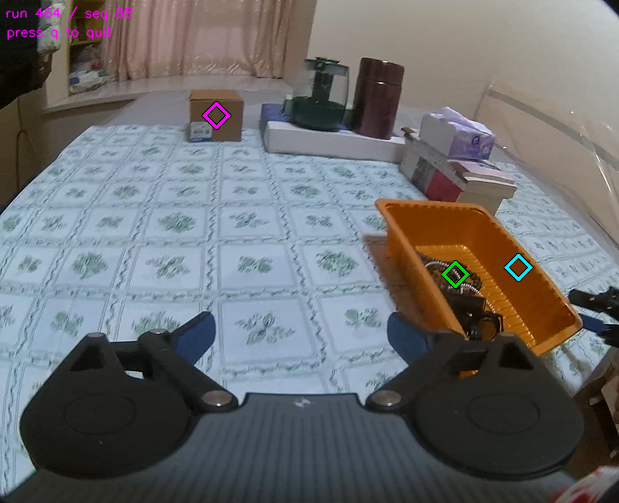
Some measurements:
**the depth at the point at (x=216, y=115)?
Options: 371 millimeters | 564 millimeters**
564 millimeters

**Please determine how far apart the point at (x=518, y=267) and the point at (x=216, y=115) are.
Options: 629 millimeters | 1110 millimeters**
629 millimeters

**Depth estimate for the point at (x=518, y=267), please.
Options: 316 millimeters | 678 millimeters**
316 millimeters

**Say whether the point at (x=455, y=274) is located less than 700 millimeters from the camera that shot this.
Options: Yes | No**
Yes

